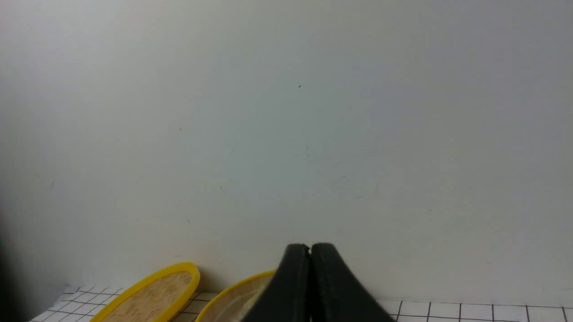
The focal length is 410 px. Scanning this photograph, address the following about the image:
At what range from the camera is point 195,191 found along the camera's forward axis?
0.828m

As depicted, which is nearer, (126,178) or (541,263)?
(541,263)

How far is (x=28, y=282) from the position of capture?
1.183 meters

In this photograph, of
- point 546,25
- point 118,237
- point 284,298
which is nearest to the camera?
point 284,298

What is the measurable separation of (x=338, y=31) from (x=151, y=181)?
0.497m

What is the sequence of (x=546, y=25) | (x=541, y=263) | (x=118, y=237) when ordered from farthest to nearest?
(x=118, y=237)
(x=541, y=263)
(x=546, y=25)

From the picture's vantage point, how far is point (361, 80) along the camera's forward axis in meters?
0.627

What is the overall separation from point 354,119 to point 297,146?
0.113m

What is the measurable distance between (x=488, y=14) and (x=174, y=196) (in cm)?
64.7

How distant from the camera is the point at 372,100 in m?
0.631

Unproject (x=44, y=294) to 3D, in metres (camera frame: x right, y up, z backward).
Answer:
(-0.682, -0.377, -1.170)

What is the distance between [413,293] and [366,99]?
1.140ft

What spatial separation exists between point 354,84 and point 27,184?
861 millimetres

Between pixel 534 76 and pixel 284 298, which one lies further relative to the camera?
pixel 534 76

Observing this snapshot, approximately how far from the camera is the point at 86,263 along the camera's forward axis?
104.7 centimetres

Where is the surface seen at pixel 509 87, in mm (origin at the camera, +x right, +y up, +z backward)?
(301, 99, -553)

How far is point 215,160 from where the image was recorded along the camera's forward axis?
0.785 m

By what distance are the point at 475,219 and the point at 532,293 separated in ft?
0.482

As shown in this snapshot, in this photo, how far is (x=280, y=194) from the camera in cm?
75.2

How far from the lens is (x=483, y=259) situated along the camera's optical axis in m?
0.641

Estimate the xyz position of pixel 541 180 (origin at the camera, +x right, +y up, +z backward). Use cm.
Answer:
(35.9, -2.8, -57.3)

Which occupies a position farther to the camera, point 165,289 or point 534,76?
point 165,289

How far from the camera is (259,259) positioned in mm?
820
